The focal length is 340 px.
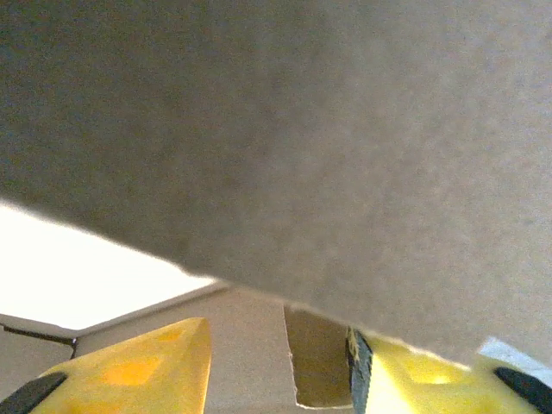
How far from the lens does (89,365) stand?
6.7 cm

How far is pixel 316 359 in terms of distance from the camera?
0.098 meters

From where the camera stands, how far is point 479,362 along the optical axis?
0.066 meters

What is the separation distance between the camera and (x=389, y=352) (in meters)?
0.070

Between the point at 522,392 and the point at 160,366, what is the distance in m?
0.065

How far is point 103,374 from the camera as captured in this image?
66 mm

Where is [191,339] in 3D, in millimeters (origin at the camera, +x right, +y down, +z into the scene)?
(-18, 30, 77)

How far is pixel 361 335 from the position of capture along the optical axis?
0.258ft

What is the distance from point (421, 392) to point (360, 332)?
23 mm

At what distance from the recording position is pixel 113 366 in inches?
2.73

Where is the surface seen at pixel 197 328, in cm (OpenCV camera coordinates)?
(-1.8, 2.9, 8.3)

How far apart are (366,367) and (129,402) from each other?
4.8 cm

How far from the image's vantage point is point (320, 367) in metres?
0.097

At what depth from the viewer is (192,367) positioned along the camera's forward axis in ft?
0.249

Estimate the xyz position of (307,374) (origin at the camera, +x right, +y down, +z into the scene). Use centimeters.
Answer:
(1.0, 4.9, 9.9)

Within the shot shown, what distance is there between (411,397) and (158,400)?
4.2 cm
